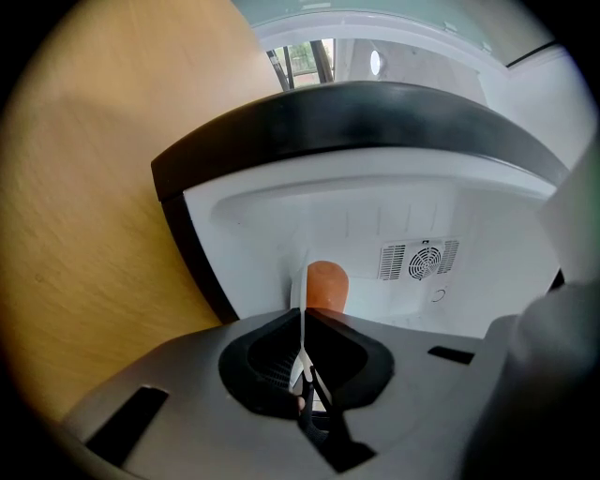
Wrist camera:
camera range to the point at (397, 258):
27 cm
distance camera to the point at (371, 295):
32 cm
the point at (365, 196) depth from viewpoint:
23 cm
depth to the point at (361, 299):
33 cm
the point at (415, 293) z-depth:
29 cm
